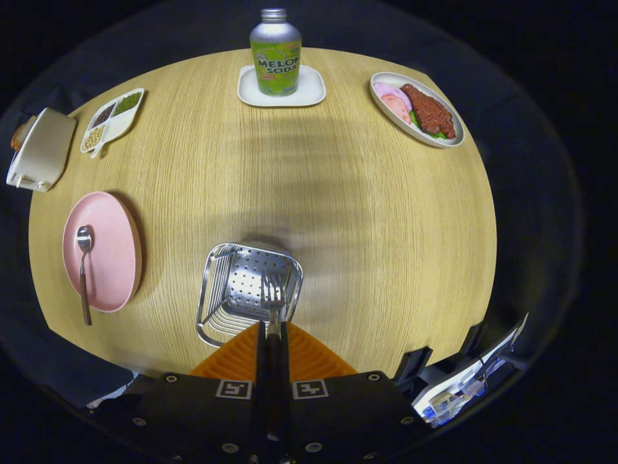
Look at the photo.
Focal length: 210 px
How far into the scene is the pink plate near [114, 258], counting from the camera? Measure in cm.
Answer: 21cm
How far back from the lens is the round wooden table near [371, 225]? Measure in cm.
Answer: 26cm
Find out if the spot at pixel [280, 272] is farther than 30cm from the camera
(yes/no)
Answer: no
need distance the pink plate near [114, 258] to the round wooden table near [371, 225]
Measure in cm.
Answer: 37cm
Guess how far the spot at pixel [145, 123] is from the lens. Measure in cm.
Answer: 23cm
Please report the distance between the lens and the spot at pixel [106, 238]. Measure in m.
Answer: 0.21m
